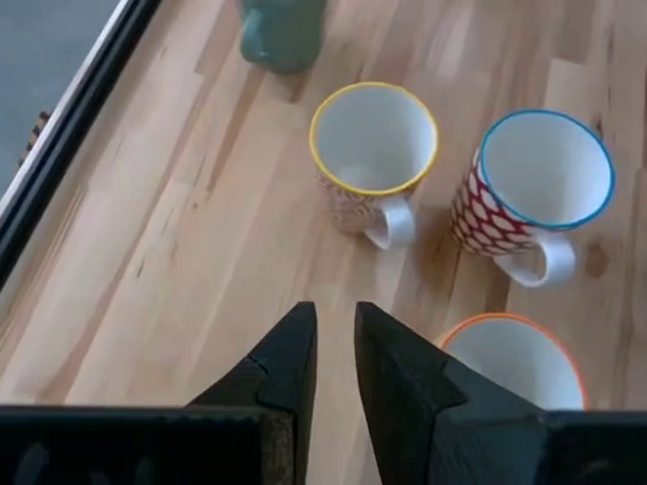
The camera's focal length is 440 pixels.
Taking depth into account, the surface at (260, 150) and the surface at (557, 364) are 28.9 cm apart.
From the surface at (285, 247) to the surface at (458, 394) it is 31.5 cm.
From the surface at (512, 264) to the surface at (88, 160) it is 37.8 cm.
